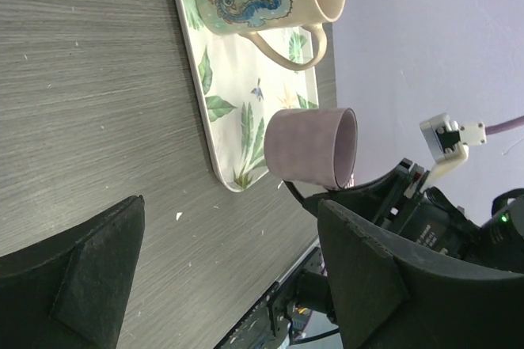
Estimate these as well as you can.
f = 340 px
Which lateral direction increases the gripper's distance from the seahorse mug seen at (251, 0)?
left
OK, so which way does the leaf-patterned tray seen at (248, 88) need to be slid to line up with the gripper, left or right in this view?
left
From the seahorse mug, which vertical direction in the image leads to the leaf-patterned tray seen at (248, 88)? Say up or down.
down
